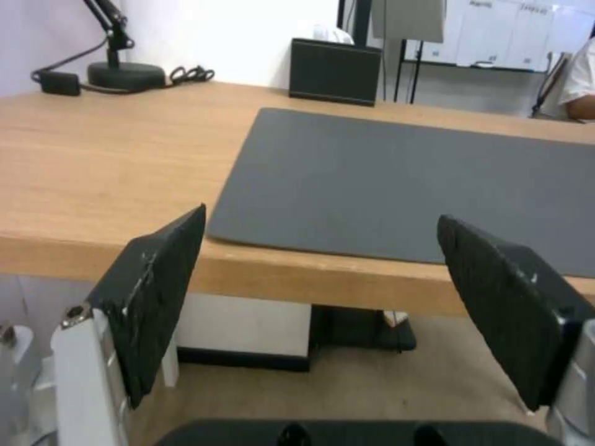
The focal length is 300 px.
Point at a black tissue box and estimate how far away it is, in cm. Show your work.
Position in the image: (331, 72)
Opposite edges: (290, 67), (378, 77)
Size in pixels = sqrt((378 - 290)**2 + (77 - 67)**2) = 89 px
Actual size ~ 19.9 cm
Distance from the camera = focal length * actual size / size in pixels = 300 * 19.9 / 89 = 67.1 cm
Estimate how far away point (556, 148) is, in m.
0.549
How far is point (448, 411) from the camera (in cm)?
104.3
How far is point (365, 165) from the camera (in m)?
0.375
